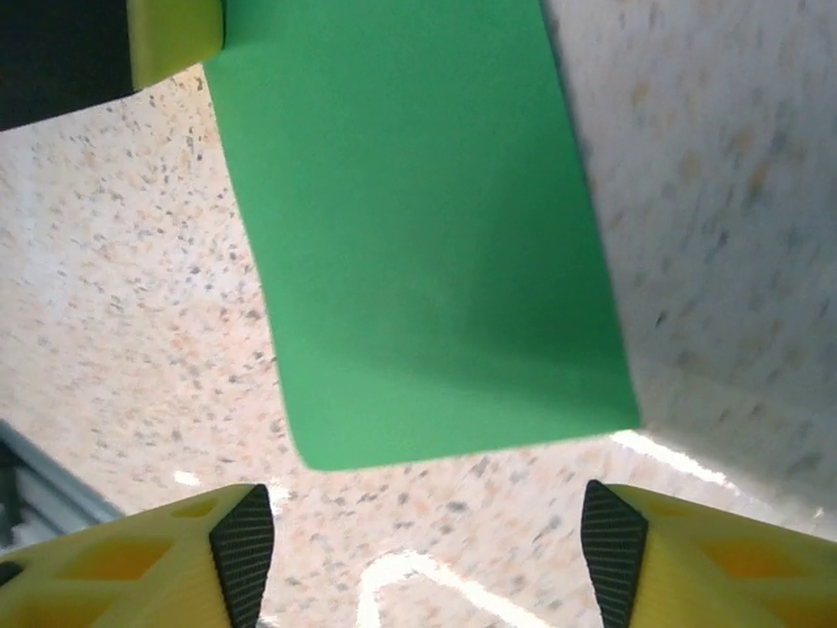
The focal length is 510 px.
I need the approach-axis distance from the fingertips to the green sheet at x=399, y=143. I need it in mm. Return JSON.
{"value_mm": 63}
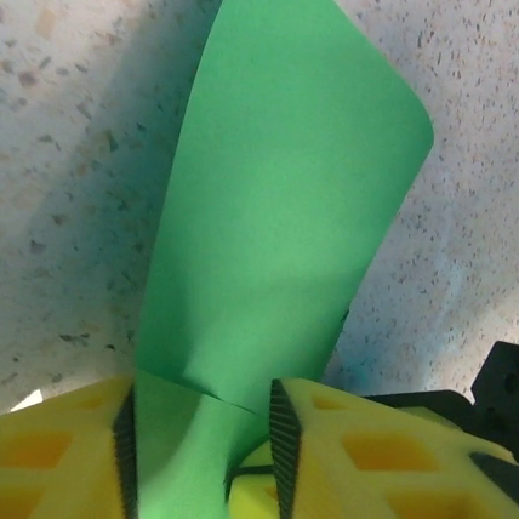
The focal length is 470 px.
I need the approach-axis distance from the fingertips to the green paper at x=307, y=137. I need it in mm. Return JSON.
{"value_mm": 56}
